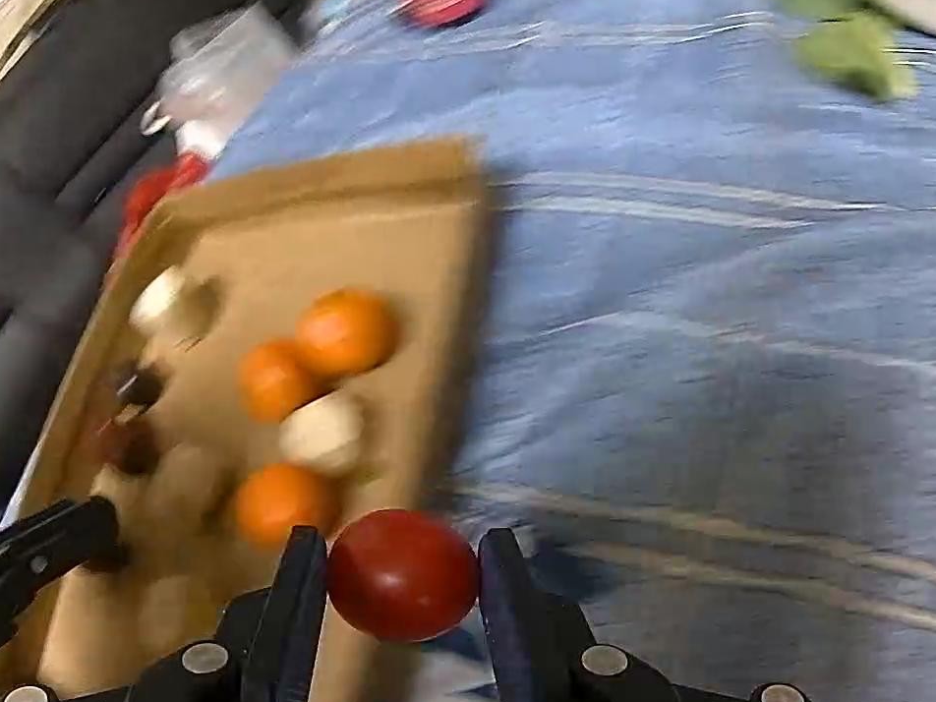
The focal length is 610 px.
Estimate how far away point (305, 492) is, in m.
0.212
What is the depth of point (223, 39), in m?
0.706
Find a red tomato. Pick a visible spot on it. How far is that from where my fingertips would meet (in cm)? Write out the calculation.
Where the fingertips would meet: at (400, 552), depth ~ 12.9 cm
Red tomato: at (402, 575), depth ~ 10.9 cm
Forward = object depth - fingertip depth = 10.9 - 12.9 = -2.0 cm
Right of the fingertips ~ 0.0 cm
Down from the fingertips ~ -0.1 cm
Distance = sqrt(forward**2 + right**2 + down**2) = sqrt((-2.0)**2 + 0.0**2 + (-0.1)**2) = 2.0 cm
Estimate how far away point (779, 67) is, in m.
0.226
